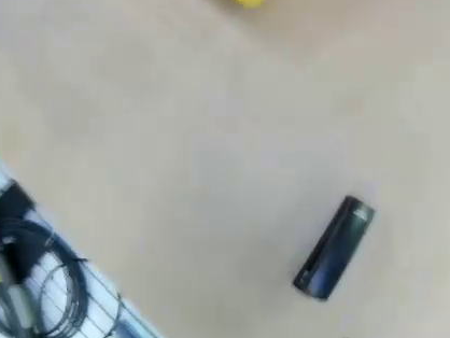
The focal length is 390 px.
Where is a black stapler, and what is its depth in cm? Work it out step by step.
Position in the image: (334, 249)
Edge pixels: (307, 295), (363, 202)
Size in pixels = √((363 − 307)² + (295 − 202)²) = 109 px
Actual size ≈ 11.4 cm
Depth = focal length × actual size ÷ size in pixels = 390 × 11.4 ÷ 109 = 40.8 cm
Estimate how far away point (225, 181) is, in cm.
43.3
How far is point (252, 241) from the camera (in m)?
0.437
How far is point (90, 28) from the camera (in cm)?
42.3
